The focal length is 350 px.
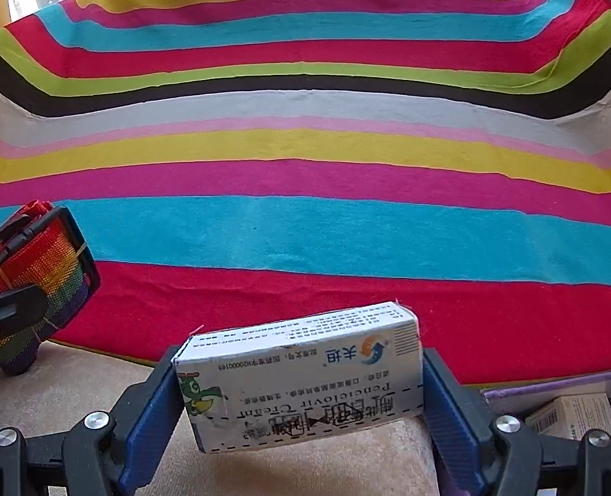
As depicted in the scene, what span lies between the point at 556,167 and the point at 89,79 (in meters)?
0.622

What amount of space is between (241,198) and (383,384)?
0.190m

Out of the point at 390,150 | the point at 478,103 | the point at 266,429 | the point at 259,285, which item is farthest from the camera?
the point at 478,103

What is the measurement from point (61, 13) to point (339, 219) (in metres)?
0.622

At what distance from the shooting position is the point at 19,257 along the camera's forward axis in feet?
0.393

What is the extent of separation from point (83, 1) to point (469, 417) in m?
0.774

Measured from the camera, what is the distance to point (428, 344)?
0.181 m

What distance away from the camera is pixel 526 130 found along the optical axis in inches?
12.30

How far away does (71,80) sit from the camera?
411 mm

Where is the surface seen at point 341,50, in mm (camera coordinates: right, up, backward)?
(50, 270, -424)

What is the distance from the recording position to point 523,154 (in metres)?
0.285

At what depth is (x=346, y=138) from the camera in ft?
0.976

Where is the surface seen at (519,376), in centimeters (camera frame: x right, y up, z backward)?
(12.3, -7.3, -16.4)

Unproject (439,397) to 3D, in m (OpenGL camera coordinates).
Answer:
(0.038, -0.042, -0.087)

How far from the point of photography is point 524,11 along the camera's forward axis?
37.3cm

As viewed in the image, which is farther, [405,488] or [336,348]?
[405,488]

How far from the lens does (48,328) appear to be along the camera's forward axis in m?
0.141

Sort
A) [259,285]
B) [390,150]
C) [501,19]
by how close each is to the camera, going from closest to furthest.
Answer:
[259,285]
[390,150]
[501,19]

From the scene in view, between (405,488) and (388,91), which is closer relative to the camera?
(405,488)

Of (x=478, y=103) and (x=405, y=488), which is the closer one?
(x=405, y=488)

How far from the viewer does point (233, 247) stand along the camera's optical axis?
228mm

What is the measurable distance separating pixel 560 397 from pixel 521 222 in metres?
0.134

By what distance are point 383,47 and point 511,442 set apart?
488mm
